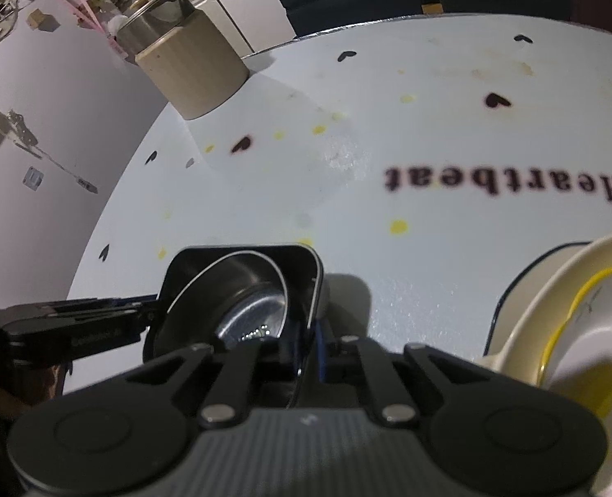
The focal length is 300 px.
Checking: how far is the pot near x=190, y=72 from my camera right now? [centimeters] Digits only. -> 38.1
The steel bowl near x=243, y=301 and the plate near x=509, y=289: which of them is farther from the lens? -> steel bowl
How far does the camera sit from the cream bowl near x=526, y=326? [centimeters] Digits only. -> 10.0
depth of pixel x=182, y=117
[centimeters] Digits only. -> 49.0
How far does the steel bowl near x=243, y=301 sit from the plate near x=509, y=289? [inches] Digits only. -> 6.4
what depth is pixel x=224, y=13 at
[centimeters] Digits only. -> 163.0
